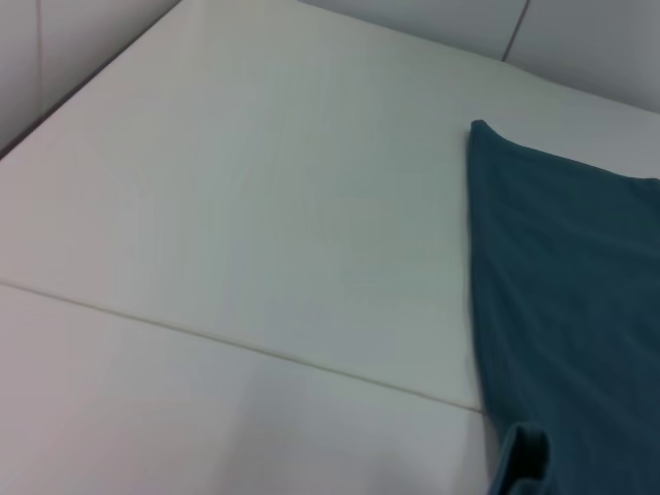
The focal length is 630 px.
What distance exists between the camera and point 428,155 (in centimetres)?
54.9

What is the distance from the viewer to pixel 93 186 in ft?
1.31

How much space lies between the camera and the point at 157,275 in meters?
0.35

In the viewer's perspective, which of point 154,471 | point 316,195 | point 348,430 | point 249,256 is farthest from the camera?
point 316,195

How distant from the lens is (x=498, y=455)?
1.022 feet

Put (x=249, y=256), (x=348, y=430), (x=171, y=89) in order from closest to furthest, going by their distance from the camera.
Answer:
1. (x=348, y=430)
2. (x=249, y=256)
3. (x=171, y=89)

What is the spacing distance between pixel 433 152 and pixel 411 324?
232 mm

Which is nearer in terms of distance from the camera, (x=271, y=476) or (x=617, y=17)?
(x=271, y=476)

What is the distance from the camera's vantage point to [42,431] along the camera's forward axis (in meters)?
0.26

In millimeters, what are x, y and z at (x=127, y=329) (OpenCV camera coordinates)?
(-98, 39, 316)

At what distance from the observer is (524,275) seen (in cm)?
43.0

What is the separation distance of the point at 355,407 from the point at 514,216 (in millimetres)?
250

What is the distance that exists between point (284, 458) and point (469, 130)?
424 millimetres

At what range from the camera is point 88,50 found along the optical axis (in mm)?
572

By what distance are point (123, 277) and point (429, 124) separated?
14.11 inches

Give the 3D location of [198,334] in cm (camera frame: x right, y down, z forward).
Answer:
(-6.4, 4.3, 32.5)

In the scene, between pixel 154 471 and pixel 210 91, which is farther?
pixel 210 91

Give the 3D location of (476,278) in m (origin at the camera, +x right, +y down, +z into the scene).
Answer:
(0.102, 0.018, 0.418)

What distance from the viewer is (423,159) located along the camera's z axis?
1.772 ft

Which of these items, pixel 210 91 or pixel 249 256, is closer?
pixel 249 256

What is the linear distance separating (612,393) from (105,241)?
0.993 ft

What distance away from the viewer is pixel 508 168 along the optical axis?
21.86 inches

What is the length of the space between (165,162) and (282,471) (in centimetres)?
24.7
